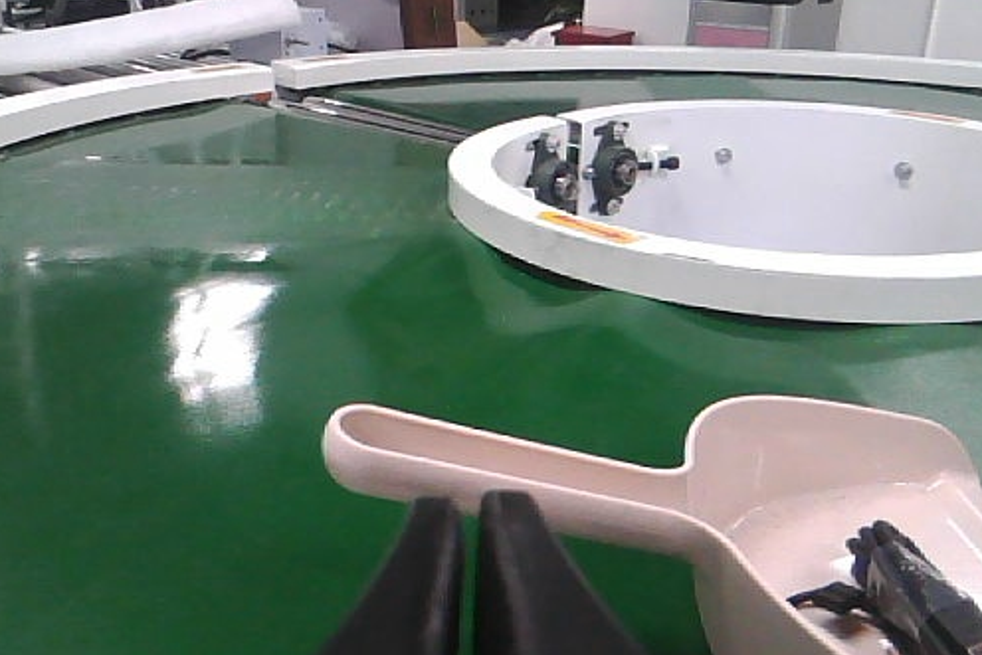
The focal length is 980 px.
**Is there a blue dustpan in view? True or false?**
False.

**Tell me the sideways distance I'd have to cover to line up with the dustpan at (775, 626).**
Right by 88 mm.

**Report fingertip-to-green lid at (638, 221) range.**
No green lid in view.

